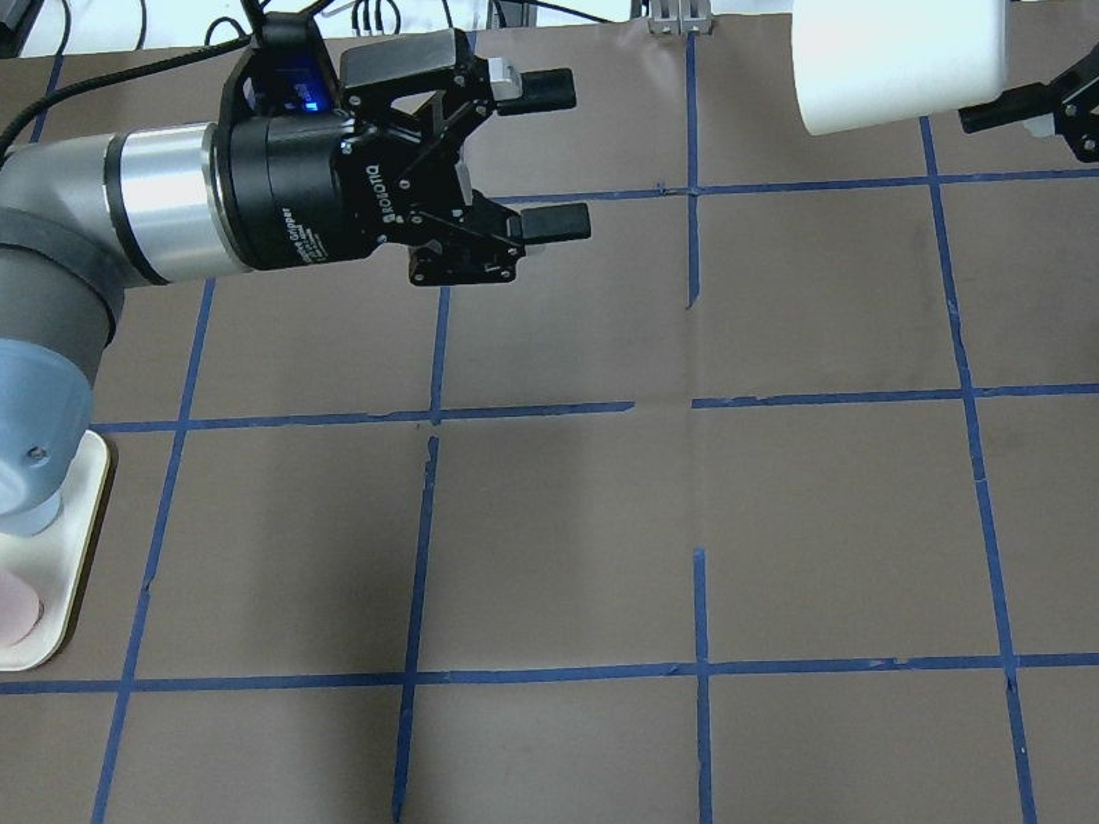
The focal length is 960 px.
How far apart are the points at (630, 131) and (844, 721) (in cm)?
63.0
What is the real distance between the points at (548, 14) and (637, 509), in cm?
69.4
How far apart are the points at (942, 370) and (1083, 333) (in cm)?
13.8
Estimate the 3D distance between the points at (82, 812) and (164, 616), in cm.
16.0
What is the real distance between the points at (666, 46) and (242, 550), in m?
0.672
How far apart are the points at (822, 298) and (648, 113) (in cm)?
29.3
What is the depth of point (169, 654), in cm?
81.5
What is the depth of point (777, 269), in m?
0.941
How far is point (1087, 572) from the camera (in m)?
0.800
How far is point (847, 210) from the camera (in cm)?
95.6
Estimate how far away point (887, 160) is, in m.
0.986
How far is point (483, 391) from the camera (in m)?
0.903
